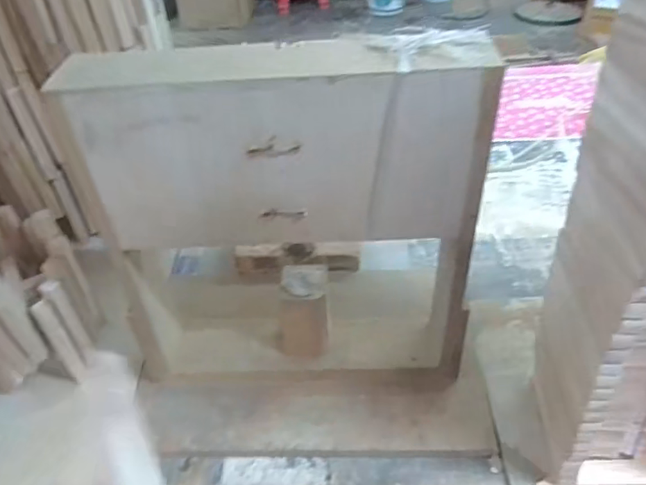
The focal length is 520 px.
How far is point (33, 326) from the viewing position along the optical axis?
63.8cm

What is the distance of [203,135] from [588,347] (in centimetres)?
39.8

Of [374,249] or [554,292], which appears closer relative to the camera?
[554,292]

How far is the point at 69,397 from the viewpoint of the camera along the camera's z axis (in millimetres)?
704

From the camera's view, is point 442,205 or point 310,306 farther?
point 310,306

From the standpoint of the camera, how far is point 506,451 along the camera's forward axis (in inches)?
24.49

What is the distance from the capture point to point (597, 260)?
1.533 ft

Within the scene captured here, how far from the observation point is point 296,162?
1.559 ft

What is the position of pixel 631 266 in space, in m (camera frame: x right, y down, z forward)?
(0.236, 0.018, 0.400)

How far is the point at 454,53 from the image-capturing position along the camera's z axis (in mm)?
428

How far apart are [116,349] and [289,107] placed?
0.481 m

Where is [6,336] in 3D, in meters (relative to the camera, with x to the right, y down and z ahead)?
(-0.384, 0.114, 0.621)

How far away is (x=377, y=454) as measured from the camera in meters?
0.630

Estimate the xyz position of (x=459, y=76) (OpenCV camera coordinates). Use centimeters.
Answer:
(11.0, -13.4, 42.0)

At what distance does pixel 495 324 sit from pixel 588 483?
0.238 metres

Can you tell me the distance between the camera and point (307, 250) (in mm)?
595

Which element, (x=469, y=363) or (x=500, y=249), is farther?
(x=500, y=249)

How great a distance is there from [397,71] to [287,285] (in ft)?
1.007

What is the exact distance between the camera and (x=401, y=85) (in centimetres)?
42.2

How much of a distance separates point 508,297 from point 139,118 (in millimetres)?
608

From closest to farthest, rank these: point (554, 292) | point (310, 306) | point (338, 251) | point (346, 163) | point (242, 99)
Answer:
point (242, 99), point (346, 163), point (554, 292), point (310, 306), point (338, 251)

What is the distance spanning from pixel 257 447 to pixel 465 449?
252 mm

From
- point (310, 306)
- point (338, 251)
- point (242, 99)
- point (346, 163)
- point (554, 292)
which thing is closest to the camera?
point (242, 99)
